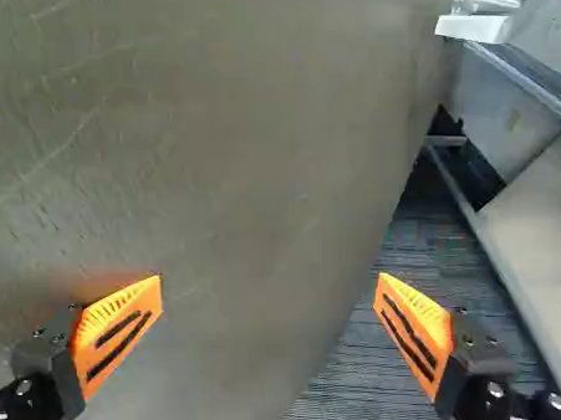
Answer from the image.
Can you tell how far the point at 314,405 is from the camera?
0.915 m
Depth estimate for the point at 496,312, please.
1.197 m
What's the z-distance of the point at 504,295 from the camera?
1.239 m
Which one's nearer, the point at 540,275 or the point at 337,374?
The point at 337,374
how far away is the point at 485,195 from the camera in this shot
1.639 m
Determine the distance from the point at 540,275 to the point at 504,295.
0.150 m
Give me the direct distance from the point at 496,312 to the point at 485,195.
0.688 m
